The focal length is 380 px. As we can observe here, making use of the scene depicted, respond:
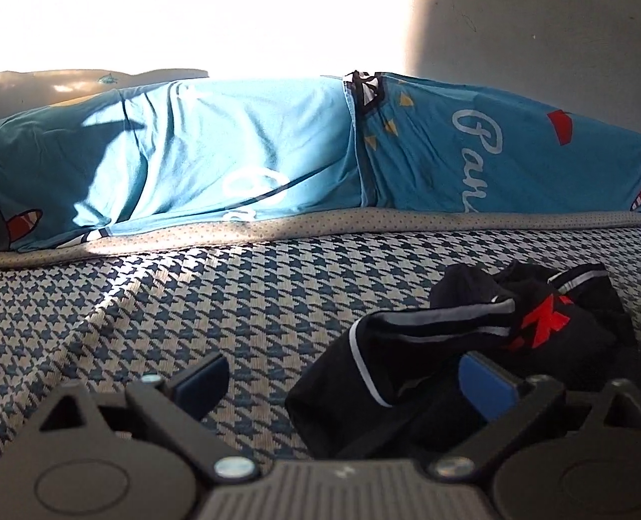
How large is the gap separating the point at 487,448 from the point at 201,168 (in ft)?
1.35

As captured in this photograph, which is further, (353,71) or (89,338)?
(353,71)

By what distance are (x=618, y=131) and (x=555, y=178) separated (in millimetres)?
224

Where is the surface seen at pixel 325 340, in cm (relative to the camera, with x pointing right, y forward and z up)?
(0.3, 29.5, -6.4)

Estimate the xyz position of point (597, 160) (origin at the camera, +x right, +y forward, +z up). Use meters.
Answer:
(0.472, 0.498, 0.176)

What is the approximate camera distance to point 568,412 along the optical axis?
0.07 meters

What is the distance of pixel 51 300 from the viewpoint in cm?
31.0

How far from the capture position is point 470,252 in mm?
404

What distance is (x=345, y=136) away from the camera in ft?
1.40

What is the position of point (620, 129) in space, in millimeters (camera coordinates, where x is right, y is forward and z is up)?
(566, 511, 257)

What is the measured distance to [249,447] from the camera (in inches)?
8.53

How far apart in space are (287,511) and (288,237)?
1.239 feet

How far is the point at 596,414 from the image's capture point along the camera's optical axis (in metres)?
0.06

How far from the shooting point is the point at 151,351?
274mm

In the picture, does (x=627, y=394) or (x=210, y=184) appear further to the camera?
(x=210, y=184)

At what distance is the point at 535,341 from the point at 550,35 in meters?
0.55

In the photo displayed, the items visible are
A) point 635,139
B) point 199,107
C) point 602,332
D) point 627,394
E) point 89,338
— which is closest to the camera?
point 627,394

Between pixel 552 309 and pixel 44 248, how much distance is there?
54.3cm

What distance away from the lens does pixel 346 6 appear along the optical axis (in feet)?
1.39

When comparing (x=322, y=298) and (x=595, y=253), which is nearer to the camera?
(x=322, y=298)

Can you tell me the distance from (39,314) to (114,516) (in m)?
0.35

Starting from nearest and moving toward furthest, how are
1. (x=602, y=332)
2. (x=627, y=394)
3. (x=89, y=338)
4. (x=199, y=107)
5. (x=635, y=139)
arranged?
(x=627, y=394), (x=602, y=332), (x=89, y=338), (x=199, y=107), (x=635, y=139)

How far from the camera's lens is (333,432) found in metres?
0.21
